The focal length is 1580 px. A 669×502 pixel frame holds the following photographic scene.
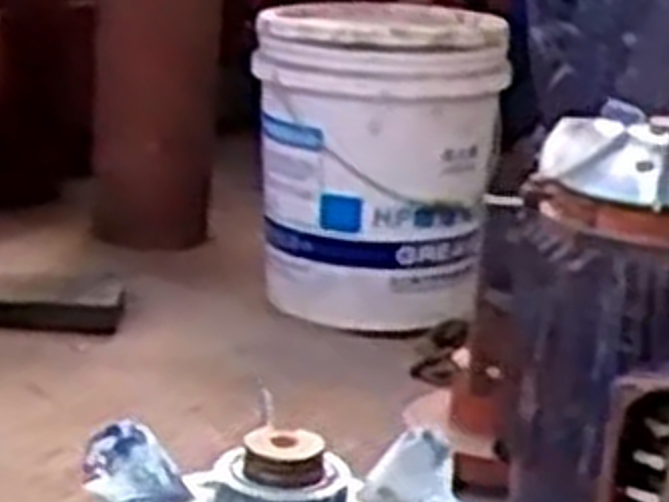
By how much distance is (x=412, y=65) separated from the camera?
6.434ft

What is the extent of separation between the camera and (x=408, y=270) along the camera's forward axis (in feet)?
6.782

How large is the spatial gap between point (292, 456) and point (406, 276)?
5.258ft

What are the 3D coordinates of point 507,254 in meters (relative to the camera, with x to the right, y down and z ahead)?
(0.122, 0.002, 1.126)

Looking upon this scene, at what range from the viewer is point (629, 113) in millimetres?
1032

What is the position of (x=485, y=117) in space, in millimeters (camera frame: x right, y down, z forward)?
(195, -173, 2071)

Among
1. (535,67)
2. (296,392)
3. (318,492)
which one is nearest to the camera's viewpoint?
(318,492)

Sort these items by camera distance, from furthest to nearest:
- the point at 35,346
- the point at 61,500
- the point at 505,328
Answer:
the point at 35,346, the point at 61,500, the point at 505,328

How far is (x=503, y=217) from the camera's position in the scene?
113.9 cm

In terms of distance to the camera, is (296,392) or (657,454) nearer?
(657,454)

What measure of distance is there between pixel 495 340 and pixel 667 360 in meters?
0.193

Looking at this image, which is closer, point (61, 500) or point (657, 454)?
point (657, 454)

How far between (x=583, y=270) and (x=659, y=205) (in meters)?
0.061

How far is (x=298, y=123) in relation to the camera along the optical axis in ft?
6.791

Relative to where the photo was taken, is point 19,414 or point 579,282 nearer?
point 579,282

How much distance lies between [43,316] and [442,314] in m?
0.517

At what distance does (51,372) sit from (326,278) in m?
0.415

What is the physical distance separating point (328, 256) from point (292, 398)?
461mm

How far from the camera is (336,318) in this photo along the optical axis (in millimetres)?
2058

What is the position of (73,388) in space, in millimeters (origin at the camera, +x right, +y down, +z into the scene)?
(-295, 156, 1774)

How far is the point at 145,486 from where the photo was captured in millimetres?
491

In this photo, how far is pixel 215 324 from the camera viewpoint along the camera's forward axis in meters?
2.016

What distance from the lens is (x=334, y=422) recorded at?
1.652 metres
